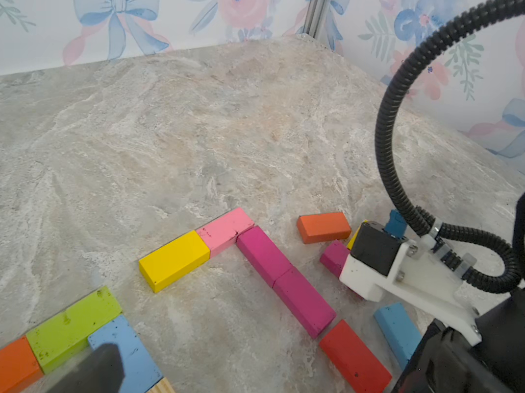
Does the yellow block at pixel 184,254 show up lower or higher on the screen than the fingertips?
In the photo, the yellow block at pixel 184,254 appears higher than the fingertips.

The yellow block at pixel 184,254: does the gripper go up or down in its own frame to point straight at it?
It's down in the gripper's frame.

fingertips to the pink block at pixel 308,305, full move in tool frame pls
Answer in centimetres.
Measured from the fingertips in the gripper's frame, the pink block at pixel 308,305 lies 2.6 centimetres to the right, 15.6 centimetres down and 15.6 centimetres forward.

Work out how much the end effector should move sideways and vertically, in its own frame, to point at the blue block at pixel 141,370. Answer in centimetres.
In the tool frame, pointing the fingers straight at the blue block at pixel 141,370 calls for a shift of 10.0 centimetres to the left and 14.2 centimetres down.

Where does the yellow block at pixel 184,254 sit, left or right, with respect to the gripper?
Left for the yellow block at pixel 184,254.

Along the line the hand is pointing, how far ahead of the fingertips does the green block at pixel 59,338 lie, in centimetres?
About 10.1 centimetres.

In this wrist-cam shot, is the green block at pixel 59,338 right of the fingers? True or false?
false

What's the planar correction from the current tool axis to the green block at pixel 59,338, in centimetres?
Move the gripper 16.2 centimetres to the left and 12.5 centimetres down.

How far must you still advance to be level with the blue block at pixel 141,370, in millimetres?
89 millimetres more.

